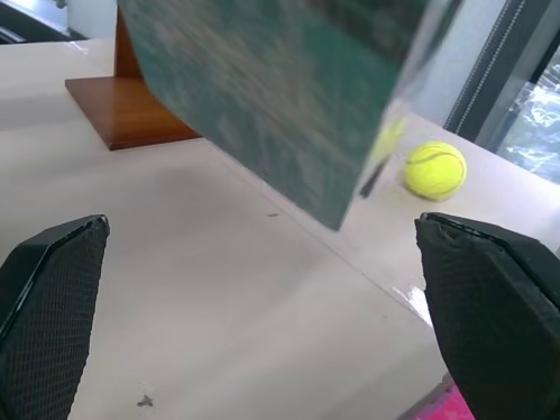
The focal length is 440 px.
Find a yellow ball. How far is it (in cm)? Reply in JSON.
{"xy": [434, 171], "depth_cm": 45.3}
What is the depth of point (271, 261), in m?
0.357
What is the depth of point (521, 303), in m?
0.065
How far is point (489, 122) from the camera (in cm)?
77.5
